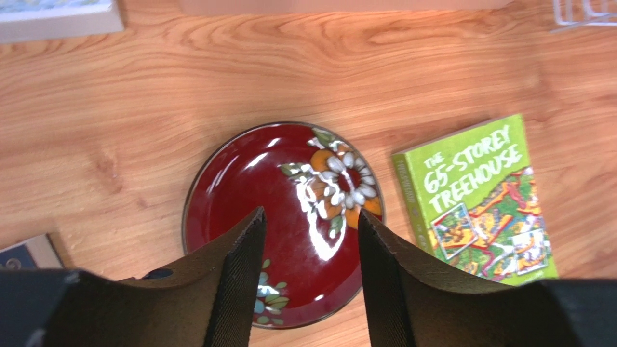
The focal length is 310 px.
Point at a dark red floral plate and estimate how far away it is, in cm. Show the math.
Pixel: (288, 169)
Opposite edges: (220, 147), (357, 292)
Apparent size = √((357 - 220)² + (292 - 147)²) = 199 px
Physical size ≈ 15.2 cm
Depth = focal length × physical size / apparent size = 310 × 15.2 / 199 = 23.7 cm
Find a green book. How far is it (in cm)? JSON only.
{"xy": [463, 172], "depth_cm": 28.2}
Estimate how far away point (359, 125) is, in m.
0.280
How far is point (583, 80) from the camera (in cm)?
37.0
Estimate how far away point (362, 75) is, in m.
0.281
